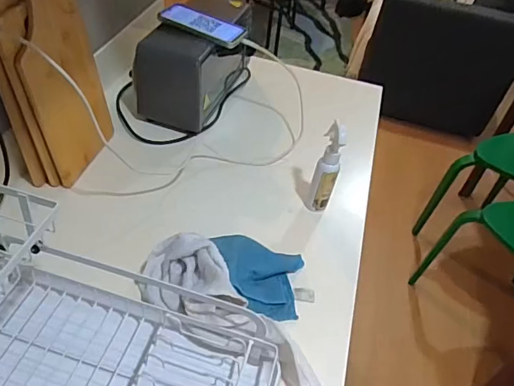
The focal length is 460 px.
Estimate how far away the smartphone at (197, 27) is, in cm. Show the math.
Edge pixels: (161, 11), (242, 42)
Physical size across the line of sight ≈ 16.6 cm
Apparent size = √((242 - 161)² + (42 - 11)²) = 87 px
Depth = focal length × physical size / apparent size = 460 × 16.6 / 87 = 87.8 cm
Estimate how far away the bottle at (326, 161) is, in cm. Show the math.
Edge pixels: (340, 123), (315, 211)
Physical size across the line of sight ≈ 15.0 cm
Apparent size = √((340 - 315)² + (211 - 123)²) = 91 px
Depth = focal length × physical size / apparent size = 460 × 15.0 / 91 = 75.8 cm
